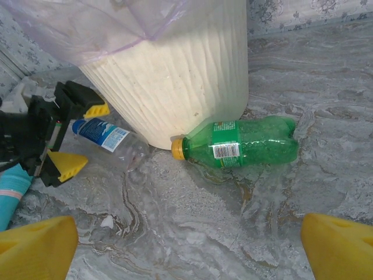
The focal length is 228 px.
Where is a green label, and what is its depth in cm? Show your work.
Pixel: (226, 142)
Edge pixels: (222, 122), (229, 166)
Size in pixels = sqrt((229 - 222)**2 + (166 - 122)**2) = 45 px
Actual size ~ 5.8 cm
Depth = focal length * actual size / size in pixels = 228 * 5.8 / 45 = 29.4 cm
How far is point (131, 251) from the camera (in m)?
0.29
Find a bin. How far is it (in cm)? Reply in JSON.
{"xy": [174, 76], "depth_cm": 24.0}
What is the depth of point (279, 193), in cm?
27.8
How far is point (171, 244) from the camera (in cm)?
28.0
